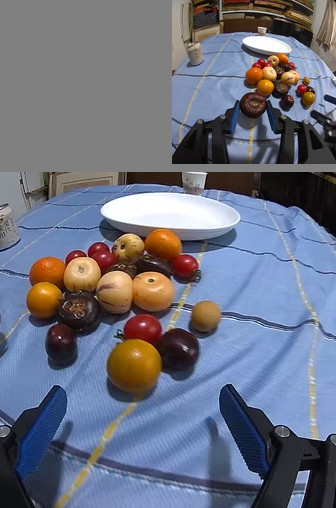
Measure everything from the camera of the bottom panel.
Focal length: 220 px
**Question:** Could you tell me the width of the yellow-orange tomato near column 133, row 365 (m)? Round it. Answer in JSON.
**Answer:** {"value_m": 0.04}

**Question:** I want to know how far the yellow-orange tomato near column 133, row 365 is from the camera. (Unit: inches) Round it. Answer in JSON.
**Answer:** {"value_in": 5}

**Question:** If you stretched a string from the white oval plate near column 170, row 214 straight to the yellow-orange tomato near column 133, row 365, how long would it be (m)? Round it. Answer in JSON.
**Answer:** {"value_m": 0.38}

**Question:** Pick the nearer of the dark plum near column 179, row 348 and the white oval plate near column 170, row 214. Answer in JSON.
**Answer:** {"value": "dark plum"}

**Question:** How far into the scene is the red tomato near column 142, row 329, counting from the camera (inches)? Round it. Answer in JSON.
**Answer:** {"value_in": 7}

